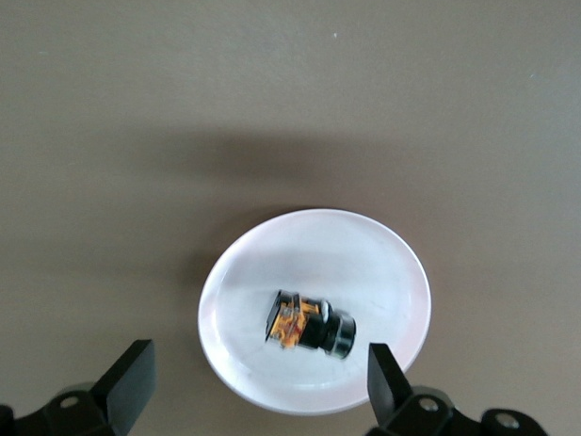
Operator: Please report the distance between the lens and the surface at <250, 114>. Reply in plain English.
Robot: The z-distance from the camera to the surface at <250, 114> is 25.6cm.
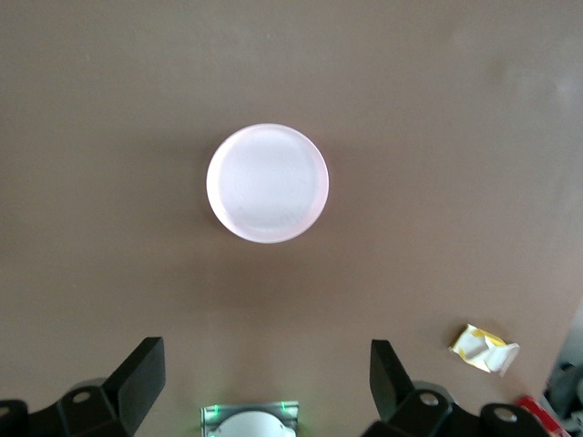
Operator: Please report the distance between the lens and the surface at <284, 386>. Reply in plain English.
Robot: The z-distance from the camera to the surface at <284, 386> is 69.3cm.
